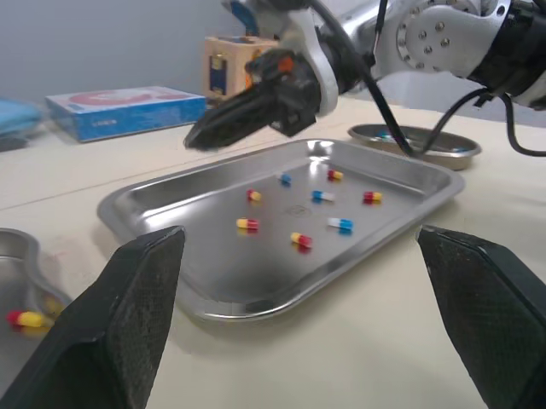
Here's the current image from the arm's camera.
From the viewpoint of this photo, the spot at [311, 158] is 0.438m away.
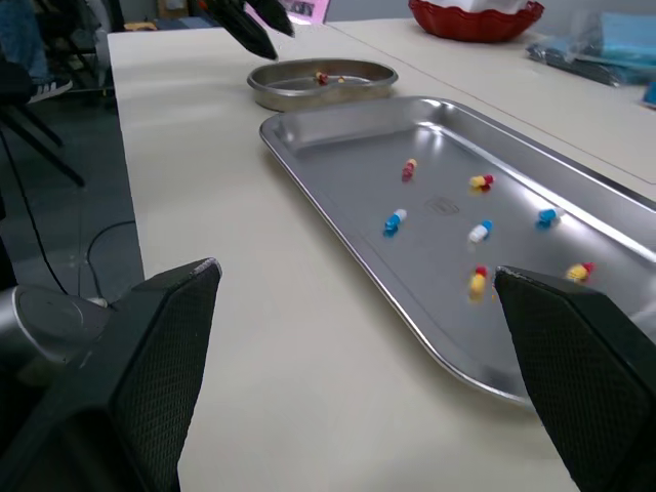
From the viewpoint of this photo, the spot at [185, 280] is 0.081m away.
